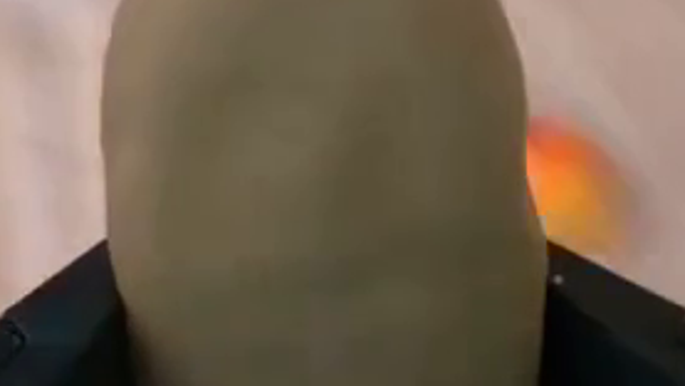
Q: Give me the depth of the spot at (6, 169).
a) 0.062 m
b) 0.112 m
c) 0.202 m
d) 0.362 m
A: d
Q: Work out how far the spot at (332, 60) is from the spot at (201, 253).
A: 0.022 m
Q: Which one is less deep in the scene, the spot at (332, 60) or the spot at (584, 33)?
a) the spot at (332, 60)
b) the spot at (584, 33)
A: a
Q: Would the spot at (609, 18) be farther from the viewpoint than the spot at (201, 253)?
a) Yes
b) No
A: a
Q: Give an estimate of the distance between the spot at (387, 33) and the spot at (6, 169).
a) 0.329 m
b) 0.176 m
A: a
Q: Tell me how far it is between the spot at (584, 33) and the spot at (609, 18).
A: 0.007 m
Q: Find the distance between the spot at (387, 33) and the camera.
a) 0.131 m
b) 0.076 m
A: b
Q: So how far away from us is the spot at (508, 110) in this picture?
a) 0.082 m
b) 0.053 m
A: a
